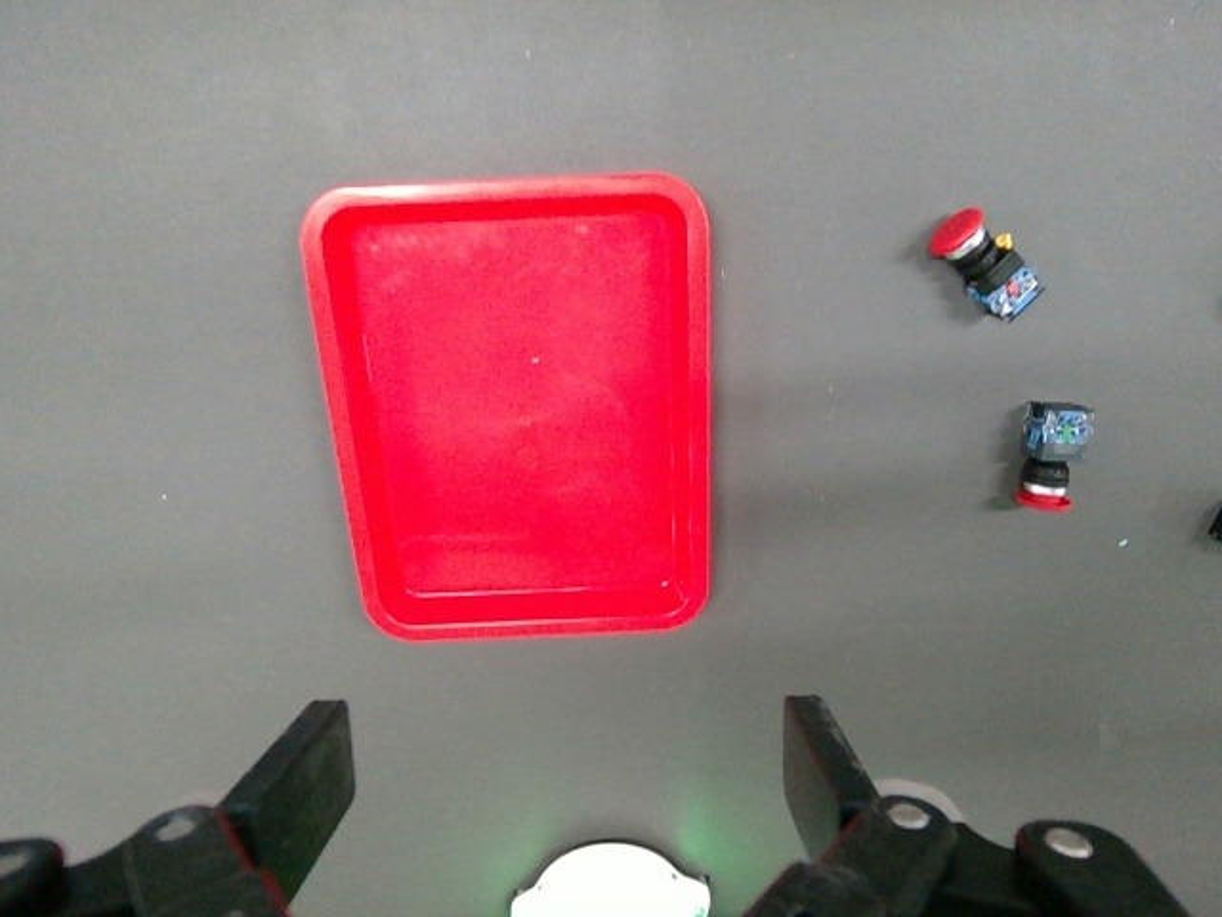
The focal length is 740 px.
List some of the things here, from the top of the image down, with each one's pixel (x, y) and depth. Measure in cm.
small toy figure: [993, 274], 48.9 cm
red plastic tray: [516, 373], 53.4 cm
small toy figure: [1054, 434], 53.0 cm

